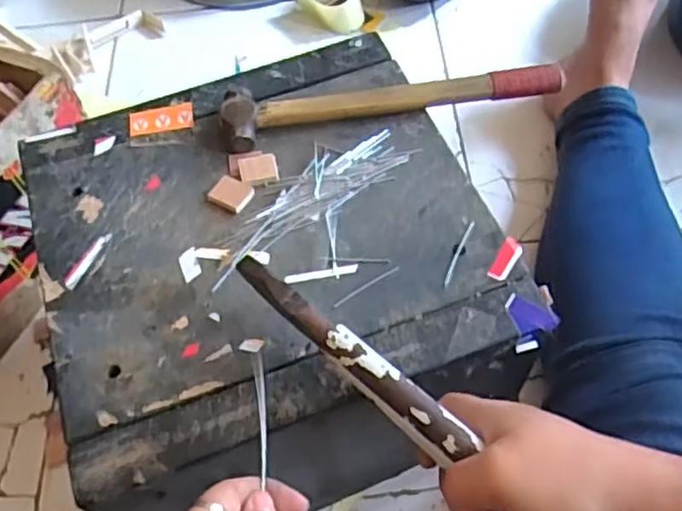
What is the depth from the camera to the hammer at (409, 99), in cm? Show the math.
Edges: (219, 117), (560, 90)
True size across the line of sight ≈ 24.0 cm
Size in pixels = √((560 − 219)² + (117 − 90)²) = 342 px
Focal length ≈ 680 px
Distance from the camera = focal length × true size / size in pixels = 680 × 24.0 / 342 = 47.7 cm
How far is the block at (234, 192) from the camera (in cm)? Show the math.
Edges: (214, 185), (248, 203)
True size across the line of sight ≈ 2.5 cm
Size in pixels = √((248 − 214)² + (203 − 185)²) = 38 px
Distance from the camera = focal length × true size / size in pixels = 680 × 2.5 / 38 = 44.7 cm
